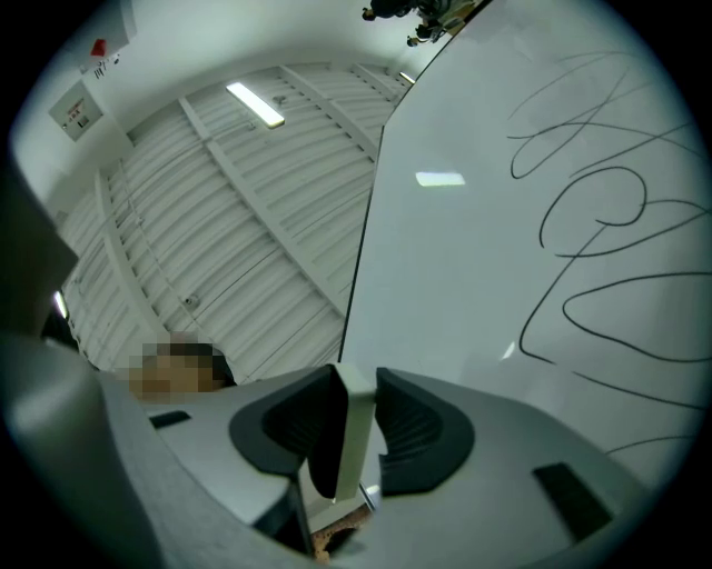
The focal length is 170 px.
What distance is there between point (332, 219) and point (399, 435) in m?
1.902

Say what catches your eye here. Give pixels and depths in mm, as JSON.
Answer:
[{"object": "eraser", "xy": [353, 423], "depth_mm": 93}]

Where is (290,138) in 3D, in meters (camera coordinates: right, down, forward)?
(-0.797, -1.833, 1.662)

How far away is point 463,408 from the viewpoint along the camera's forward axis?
0.167 ft

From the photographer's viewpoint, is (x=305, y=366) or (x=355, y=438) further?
(x=305, y=366)

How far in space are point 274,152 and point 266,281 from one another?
60.64 inches

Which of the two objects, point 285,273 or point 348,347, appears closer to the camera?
point 348,347

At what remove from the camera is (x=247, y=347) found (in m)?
1.397

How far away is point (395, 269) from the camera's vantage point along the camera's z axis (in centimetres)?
35.4

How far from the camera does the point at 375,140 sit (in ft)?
6.398

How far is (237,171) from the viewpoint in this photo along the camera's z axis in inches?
50.44

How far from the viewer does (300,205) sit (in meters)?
1.664

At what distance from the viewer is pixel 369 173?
2.027 meters

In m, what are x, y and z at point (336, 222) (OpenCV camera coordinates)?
(-0.192, -0.664, 1.798)

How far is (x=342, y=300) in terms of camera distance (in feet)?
5.217

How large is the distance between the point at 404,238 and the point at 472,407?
0.342m

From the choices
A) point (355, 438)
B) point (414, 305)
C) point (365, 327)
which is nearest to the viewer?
point (355, 438)

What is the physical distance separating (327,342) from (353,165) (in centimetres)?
221.8
